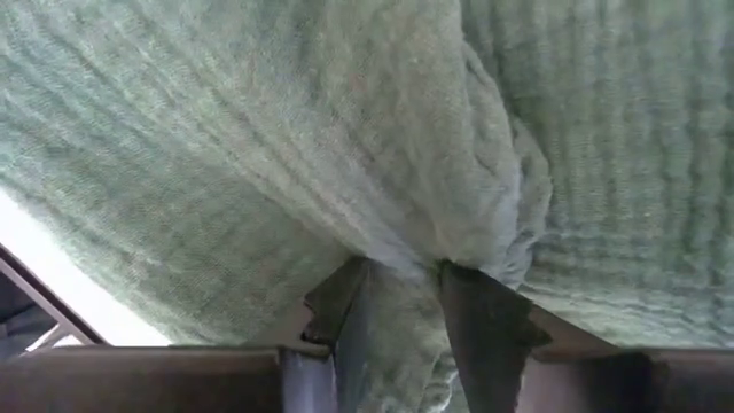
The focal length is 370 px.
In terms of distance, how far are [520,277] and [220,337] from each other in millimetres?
93

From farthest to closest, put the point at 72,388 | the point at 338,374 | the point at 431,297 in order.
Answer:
the point at 431,297 → the point at 338,374 → the point at 72,388

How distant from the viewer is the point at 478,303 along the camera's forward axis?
0.270ft

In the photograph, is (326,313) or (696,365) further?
(326,313)

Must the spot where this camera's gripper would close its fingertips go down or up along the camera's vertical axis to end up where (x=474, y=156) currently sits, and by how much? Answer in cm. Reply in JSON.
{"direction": "up", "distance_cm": 3.0}

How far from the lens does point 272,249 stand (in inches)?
4.36

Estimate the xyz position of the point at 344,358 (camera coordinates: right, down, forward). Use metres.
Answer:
(-0.005, 0.030, 0.073)

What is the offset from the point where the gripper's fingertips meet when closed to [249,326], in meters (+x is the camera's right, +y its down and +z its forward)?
(-0.048, 0.019, 0.008)

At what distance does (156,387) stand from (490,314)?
0.204 feet

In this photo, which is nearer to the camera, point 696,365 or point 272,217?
point 696,365

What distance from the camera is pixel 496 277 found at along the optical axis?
3.76 inches

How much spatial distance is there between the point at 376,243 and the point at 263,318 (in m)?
0.046

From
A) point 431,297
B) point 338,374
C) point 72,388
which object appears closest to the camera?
point 72,388

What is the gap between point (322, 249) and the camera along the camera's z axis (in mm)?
109

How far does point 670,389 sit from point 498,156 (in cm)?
5.7

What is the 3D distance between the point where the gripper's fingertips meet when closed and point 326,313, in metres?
0.043

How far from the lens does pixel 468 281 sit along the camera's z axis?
3.44 inches

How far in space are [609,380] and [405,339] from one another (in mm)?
68

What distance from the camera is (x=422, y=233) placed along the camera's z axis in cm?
9.7

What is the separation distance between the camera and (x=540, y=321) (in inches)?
2.62

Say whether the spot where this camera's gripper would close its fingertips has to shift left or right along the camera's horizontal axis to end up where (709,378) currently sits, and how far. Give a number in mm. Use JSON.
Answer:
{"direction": "right", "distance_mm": 21}

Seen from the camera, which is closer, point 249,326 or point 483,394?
point 483,394

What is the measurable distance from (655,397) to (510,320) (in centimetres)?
3.1

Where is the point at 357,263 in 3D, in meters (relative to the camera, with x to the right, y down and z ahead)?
(-0.003, 0.014, 0.098)

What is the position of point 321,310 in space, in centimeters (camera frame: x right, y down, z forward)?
(-0.9, 2.0, 7.1)

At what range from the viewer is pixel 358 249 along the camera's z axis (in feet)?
0.338

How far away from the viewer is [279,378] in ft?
0.123
